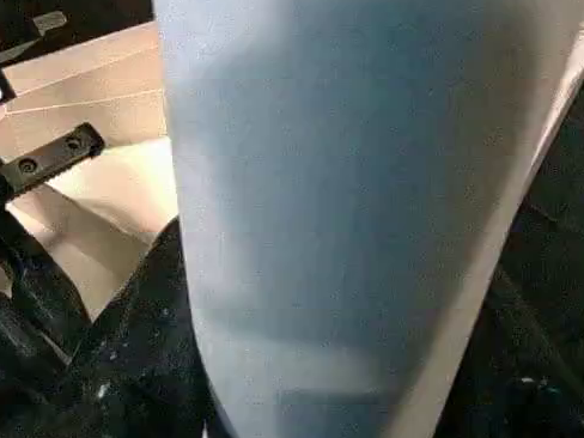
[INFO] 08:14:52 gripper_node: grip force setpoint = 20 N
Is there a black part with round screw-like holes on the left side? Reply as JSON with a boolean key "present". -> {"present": true}
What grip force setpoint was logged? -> 20 N
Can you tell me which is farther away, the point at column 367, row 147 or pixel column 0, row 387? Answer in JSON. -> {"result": "pixel column 0, row 387"}
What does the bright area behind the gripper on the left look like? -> Pale cream or beige surfaces
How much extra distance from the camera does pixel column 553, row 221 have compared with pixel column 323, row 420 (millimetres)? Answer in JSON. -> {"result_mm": 181}
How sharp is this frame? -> Soft and a bit blurry
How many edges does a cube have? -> A cube has 12 edges.
